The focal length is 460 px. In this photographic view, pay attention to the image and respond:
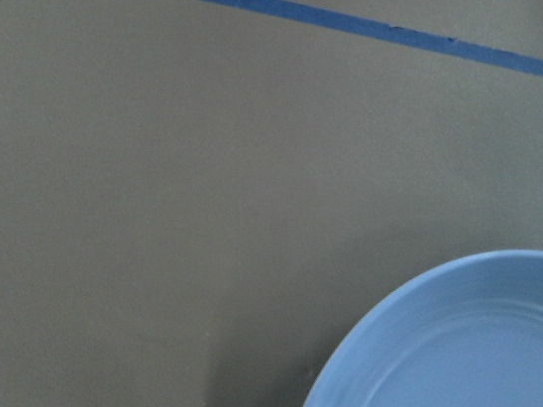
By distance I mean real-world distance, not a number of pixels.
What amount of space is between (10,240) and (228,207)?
0.267 feet

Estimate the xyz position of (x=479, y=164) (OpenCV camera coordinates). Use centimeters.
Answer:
(9.7, -1.8, 21.6)

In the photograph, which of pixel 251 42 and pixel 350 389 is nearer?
pixel 350 389

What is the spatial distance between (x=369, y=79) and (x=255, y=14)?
2.35 inches

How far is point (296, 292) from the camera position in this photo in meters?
0.184

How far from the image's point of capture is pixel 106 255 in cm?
17.3

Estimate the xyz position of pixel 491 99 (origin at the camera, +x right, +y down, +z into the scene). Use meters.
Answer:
(0.107, -0.051, 0.226)

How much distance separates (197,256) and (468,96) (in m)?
0.150

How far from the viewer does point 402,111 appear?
0.215 metres

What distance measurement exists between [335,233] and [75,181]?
10.6cm

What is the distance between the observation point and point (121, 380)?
0.164 m

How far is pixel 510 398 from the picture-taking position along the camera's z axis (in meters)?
0.184

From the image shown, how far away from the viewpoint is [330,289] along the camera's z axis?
0.187m

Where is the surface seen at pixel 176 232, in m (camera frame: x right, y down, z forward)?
(-0.037, 0.011, 0.181)

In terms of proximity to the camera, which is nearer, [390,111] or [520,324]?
[520,324]

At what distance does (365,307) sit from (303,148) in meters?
0.072

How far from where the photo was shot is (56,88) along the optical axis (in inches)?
7.31

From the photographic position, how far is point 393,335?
0.557 feet

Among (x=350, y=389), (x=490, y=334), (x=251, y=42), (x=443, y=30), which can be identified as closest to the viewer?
(x=350, y=389)

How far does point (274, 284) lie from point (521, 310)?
10.3 centimetres

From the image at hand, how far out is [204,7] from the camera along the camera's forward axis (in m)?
0.207

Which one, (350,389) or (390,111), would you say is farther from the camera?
(390,111)

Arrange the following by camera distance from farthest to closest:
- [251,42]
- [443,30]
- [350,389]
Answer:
[443,30] > [251,42] > [350,389]
